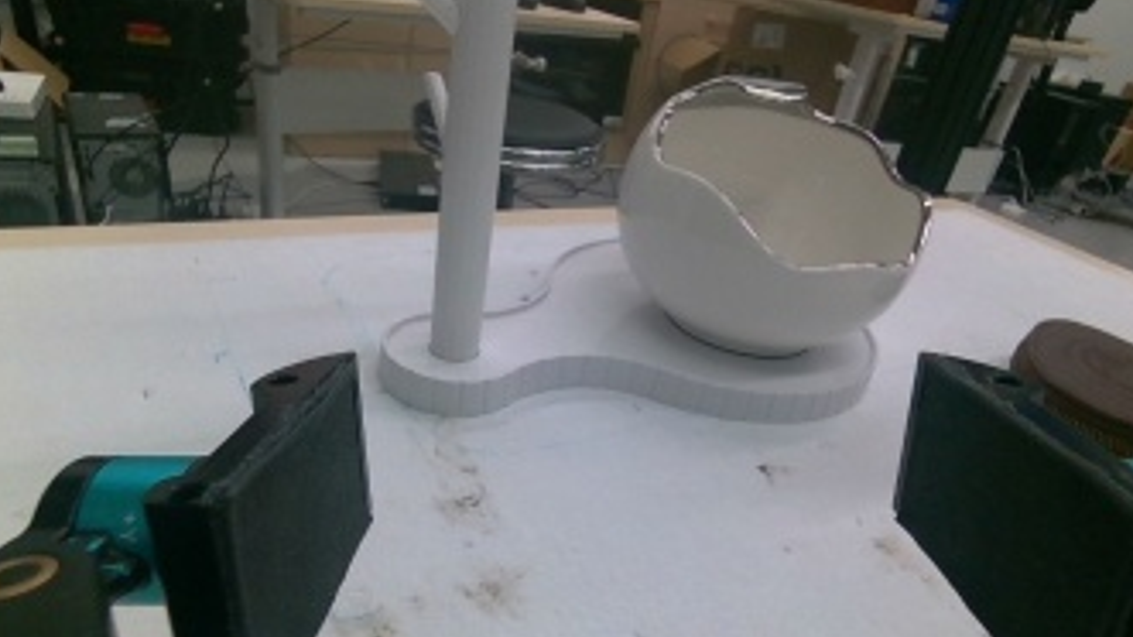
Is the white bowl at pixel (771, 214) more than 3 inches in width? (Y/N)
Y

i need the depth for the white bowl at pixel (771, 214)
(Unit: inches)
15.1 inches

